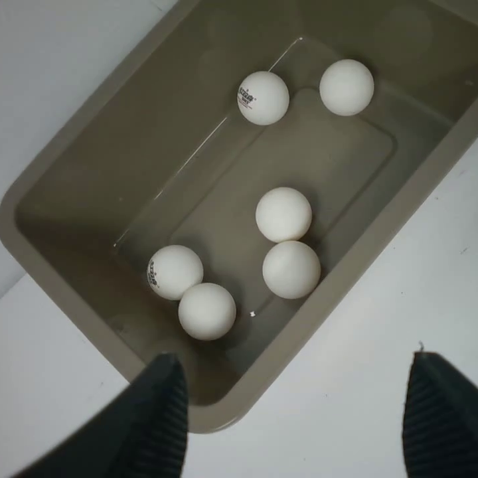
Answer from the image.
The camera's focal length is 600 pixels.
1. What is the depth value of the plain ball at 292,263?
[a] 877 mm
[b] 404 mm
b
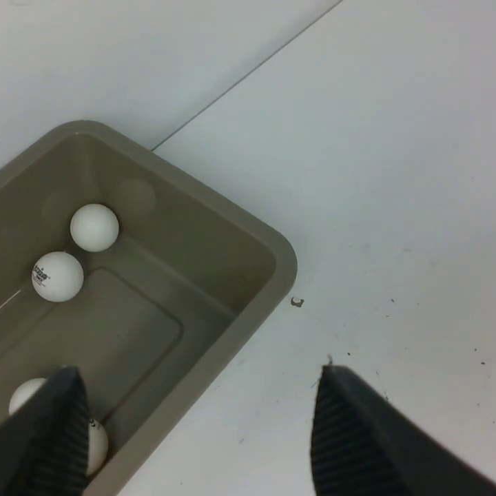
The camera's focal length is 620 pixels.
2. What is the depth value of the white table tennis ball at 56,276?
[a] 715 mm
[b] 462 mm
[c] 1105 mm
b
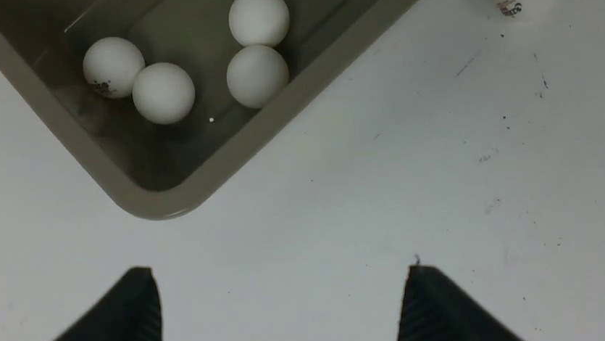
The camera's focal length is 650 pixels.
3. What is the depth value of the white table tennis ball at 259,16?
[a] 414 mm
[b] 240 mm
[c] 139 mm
a
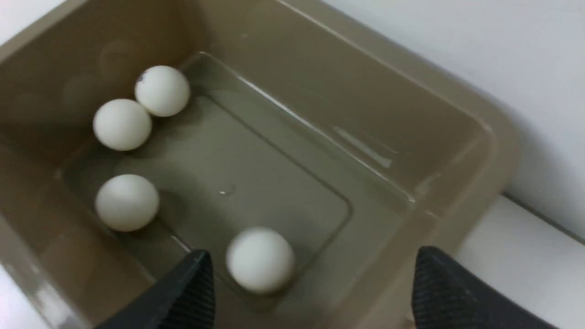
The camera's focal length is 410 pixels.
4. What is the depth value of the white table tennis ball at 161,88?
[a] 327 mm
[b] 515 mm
a
